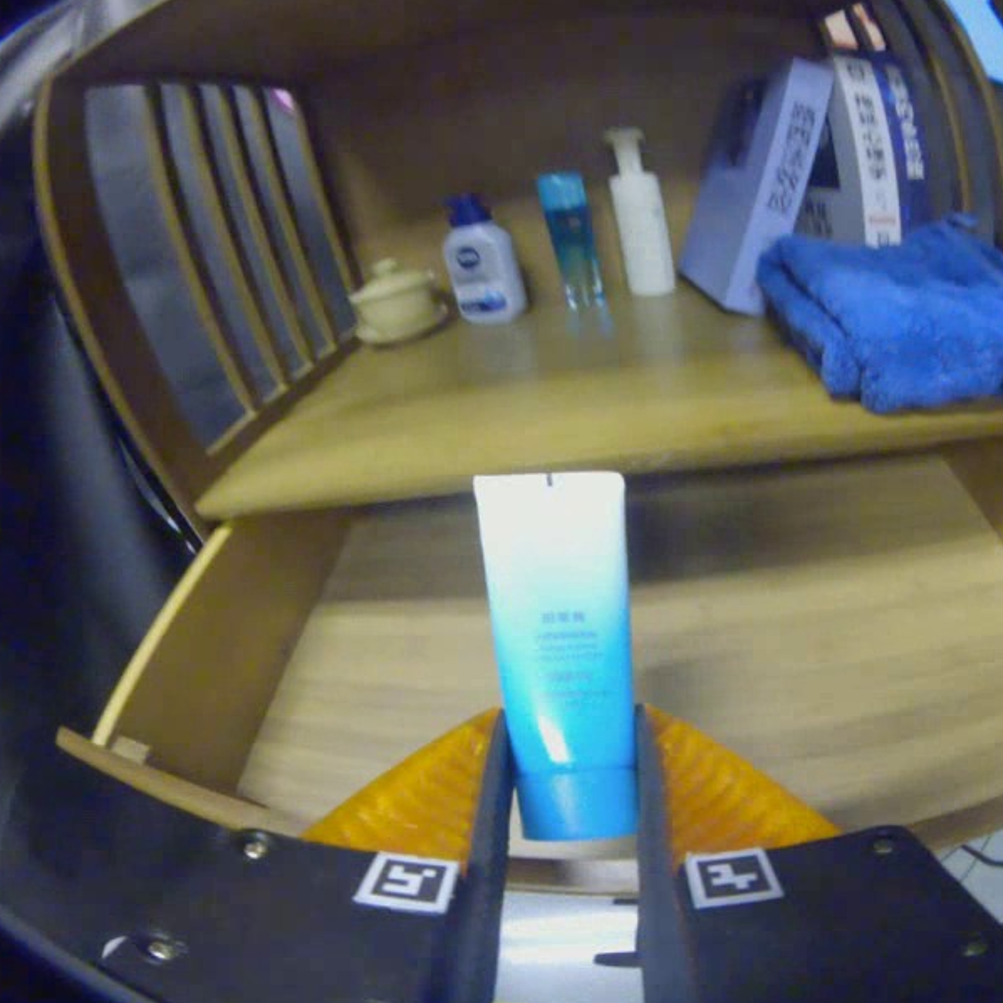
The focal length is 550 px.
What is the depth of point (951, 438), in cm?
22.4
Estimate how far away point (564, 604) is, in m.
0.13
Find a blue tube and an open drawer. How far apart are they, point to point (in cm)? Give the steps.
Blue tube: at (556, 639), depth ≈ 12.9 cm
Open drawer: at (834, 639), depth ≈ 26.8 cm
Difference in the image plane ≈ 15.2 cm
Depth difference = 26.8 - 12.9 = 13.9 cm
Distance = √(difference in the image plane² + depth difference²) = √(15.2² + 13.9²) = 20.6 cm
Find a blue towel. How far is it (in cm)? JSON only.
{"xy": [926, 321], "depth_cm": 20.1}
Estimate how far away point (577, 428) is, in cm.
27.3
